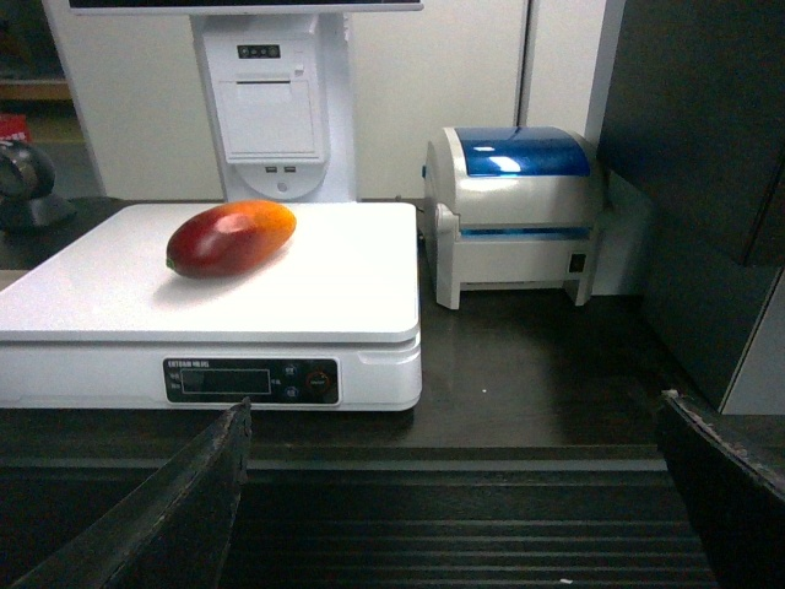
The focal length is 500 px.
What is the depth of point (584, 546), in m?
0.428
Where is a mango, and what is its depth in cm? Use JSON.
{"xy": [227, 239], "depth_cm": 40.1}
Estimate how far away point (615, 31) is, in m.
0.450
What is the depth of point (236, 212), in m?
0.412
